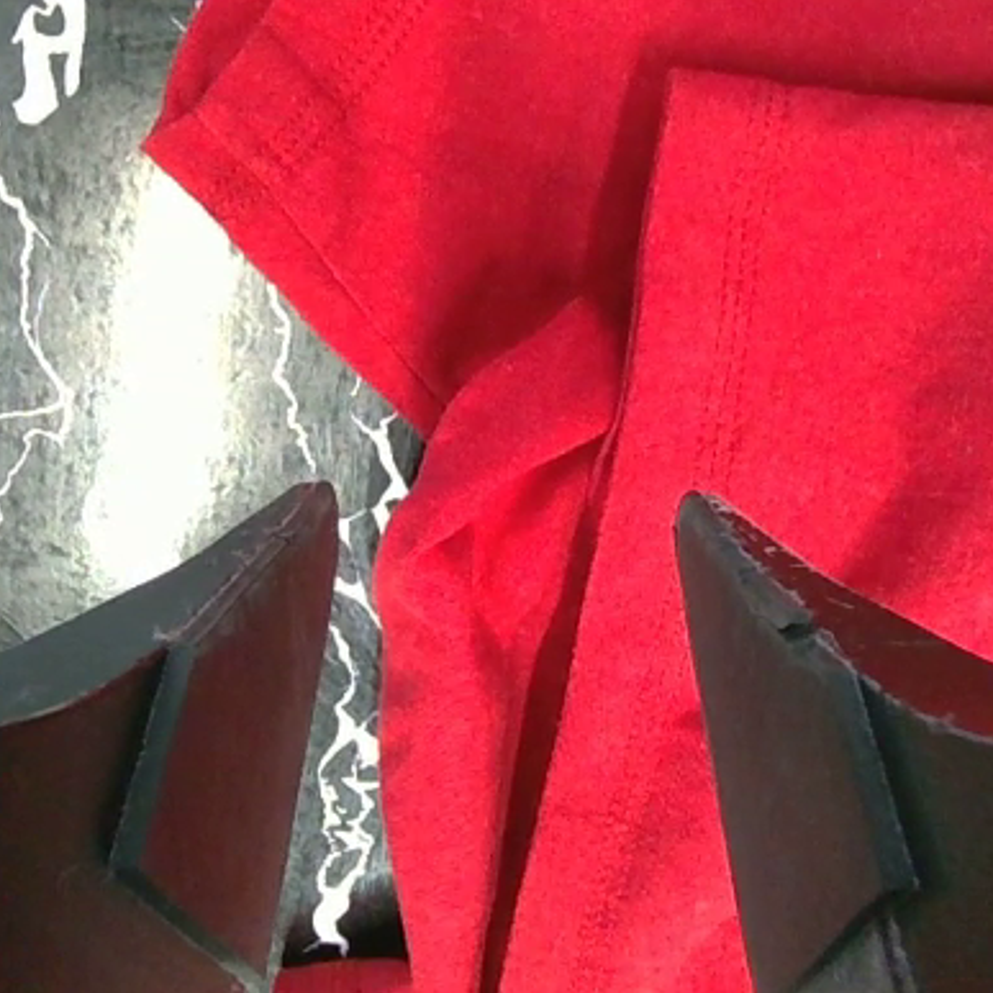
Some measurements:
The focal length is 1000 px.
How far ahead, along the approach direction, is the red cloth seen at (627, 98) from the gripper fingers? 105 millimetres
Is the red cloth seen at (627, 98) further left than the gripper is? No
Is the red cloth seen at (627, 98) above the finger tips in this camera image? Yes
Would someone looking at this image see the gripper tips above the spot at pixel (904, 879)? Yes
